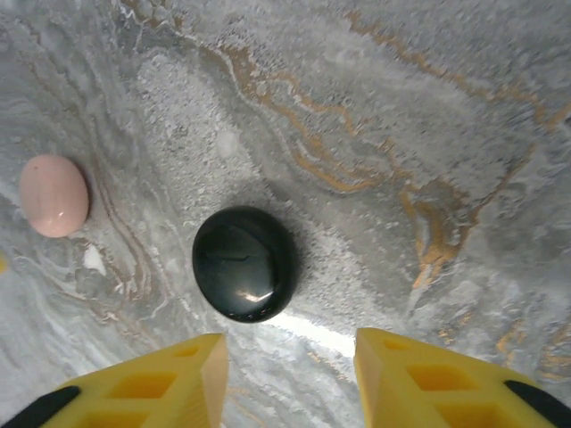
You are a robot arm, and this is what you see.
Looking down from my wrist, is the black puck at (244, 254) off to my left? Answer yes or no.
Yes.
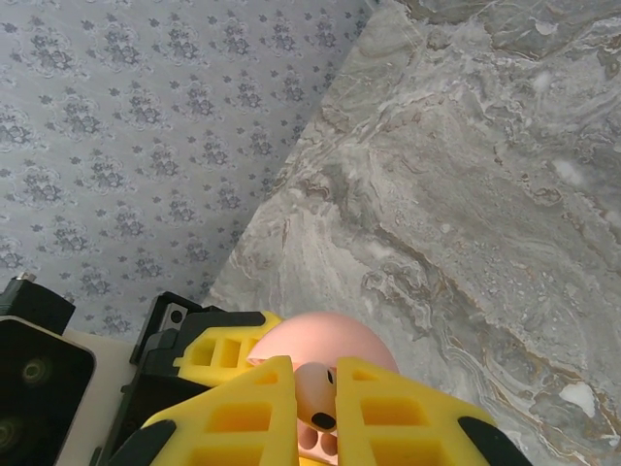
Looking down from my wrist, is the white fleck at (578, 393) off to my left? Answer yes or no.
No.
